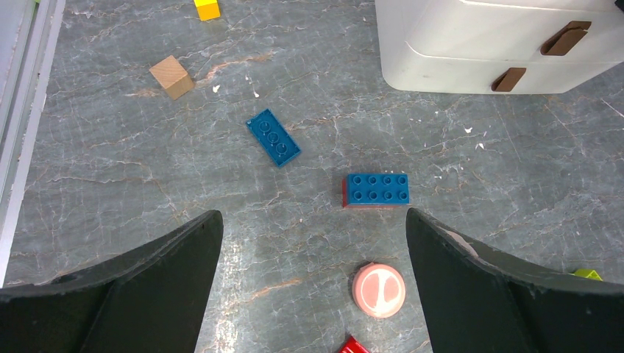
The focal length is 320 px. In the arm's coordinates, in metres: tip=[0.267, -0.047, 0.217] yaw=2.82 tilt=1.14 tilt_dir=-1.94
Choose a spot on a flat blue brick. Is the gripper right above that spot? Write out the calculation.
Flat blue brick: pixel (272, 137)
Going straight down, the gripper lands at: (294, 241)
Gap right in the image ≈ -0.027 m
Gap up in the image ≈ 0.115 m
Image right, in the arm's axes = (cos(yaw), sin(yaw)) = (cos(2.82), sin(2.82)) = (-0.949, 0.316)
Image up, in the arm's axes = (-sin(yaw), cos(yaw)) = (-0.316, -0.949)
Move = gap right * image right + gap up * image up = -0.027 * (-0.949, 0.316) + 0.115 * (-0.316, -0.949) = (-0.011, -0.118) m
Goal = tip + move = (0.267, -0.047) + (-0.011, -0.118) = (0.256, -0.165) m
Length of the move = sqrt((-0.011)^2 + (-0.118)^2) = 0.119 m
Lined up (within 0.02 m)? 0.119 >= 0.02, so no
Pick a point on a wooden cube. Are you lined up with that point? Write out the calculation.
Wooden cube: pixel (172, 76)
Going straight down, the gripper lands at: (294, 241)
Gap right in the image ≈ -0.136 m
Gap up in the image ≈ 0.173 m
Image right, in the arm's axes = (cos(yaw), sin(yaw)) = (cos(2.82), sin(2.82)) = (-0.949, 0.316)
Image up, in the arm's axes = (-sin(yaw), cos(yaw)) = (-0.316, -0.949)
Move = gap right * image right + gap up * image up = -0.136 * (-0.949, 0.316) + 0.173 * (-0.316, -0.949) = (0.074, -0.207) m
Goal = tip + move = (0.267, -0.047) + (0.074, -0.207) = (0.341, -0.254) m
Length of the move = sqrt(0.074^2 + (-0.207)^2) = 0.220 m
Lined up (within 0.02 m)? 0.220 >= 0.02, so no
